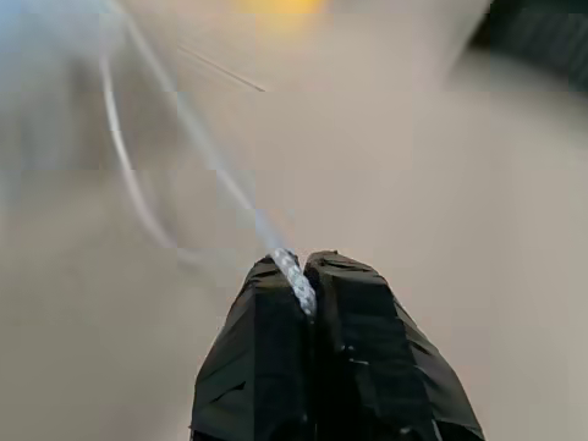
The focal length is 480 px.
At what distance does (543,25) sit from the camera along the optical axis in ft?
1.052

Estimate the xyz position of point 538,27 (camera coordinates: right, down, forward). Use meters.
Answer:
(0.155, -0.123, 0.321)

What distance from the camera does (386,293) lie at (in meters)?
0.075

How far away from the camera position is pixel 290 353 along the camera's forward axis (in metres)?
0.064

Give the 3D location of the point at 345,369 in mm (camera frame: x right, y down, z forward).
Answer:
(7, 19, 63)

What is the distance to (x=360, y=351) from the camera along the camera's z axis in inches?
2.51

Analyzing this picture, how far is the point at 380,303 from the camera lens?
73mm

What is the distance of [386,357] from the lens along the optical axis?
6.4 centimetres

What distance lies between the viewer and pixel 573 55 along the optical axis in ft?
1.061

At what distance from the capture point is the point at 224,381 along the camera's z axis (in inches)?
2.40

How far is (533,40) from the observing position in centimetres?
32.3
